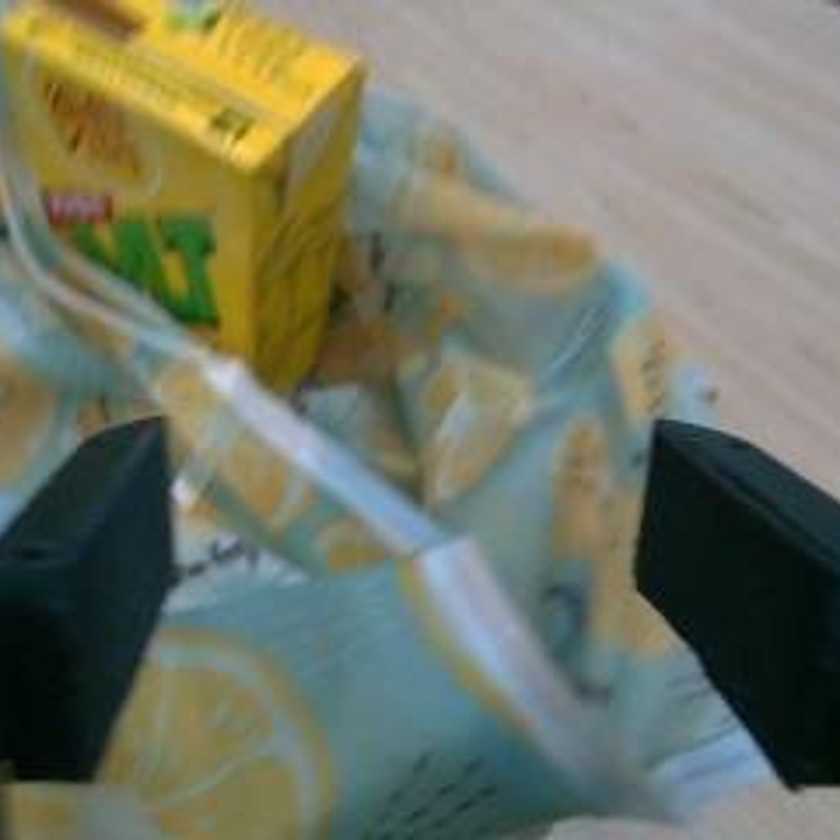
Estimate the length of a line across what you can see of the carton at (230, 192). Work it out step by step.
Real size ≈ 7.1 cm
Opposite edges: (34, 163), (342, 210)
Size in the image = √((342 - 34)² + (210 - 163)²) = 312 px
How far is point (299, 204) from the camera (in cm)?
16.4
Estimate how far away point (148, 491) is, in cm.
8.8
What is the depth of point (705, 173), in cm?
31.6
